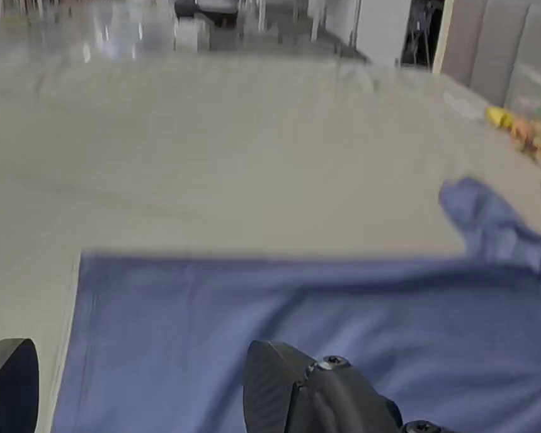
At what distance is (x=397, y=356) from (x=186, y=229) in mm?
247

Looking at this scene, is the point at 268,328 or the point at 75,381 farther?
the point at 268,328

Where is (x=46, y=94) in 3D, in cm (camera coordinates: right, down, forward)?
(-45.6, -25.9, 61.3)

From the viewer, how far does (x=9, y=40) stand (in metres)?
3.033

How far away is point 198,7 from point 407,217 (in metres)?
3.766

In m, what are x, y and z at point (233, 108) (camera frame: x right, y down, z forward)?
(-0.064, -0.203, 0.656)

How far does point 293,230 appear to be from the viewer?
16.14 inches

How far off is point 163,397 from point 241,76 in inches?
29.09

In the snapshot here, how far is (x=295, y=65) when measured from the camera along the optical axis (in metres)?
0.963

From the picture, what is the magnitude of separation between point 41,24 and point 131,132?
4871mm

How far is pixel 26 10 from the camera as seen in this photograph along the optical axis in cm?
406.5

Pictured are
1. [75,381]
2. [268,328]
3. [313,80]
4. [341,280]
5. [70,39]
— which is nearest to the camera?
[75,381]

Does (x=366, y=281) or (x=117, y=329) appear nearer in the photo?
(x=117, y=329)

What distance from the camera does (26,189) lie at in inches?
14.75

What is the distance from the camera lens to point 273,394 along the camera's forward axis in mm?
97

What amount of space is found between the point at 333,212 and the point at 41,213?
0.350 m

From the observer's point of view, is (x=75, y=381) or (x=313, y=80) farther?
(x=313, y=80)

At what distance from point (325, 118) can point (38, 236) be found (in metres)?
0.546

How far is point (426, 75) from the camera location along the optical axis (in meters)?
1.130

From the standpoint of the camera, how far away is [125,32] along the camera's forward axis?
131.93 inches

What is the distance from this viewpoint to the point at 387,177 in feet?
1.774

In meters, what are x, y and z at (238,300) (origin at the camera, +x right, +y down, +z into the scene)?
(-0.026, 0.076, 0.320)

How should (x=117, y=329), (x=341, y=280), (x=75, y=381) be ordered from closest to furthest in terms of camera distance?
1. (x=75, y=381)
2. (x=117, y=329)
3. (x=341, y=280)
